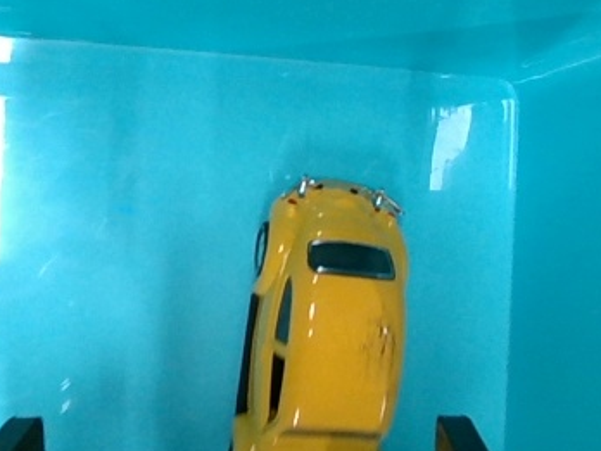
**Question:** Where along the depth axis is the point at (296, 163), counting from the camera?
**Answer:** about 20.7 centimetres

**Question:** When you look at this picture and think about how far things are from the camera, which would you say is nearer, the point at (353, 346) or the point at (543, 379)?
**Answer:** the point at (353, 346)

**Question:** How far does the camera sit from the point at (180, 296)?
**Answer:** about 20.4 centimetres

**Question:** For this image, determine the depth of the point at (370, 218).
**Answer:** about 18.7 centimetres

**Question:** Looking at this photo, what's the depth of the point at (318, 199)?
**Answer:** about 18.6 centimetres

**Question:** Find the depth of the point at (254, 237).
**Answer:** about 20.7 centimetres

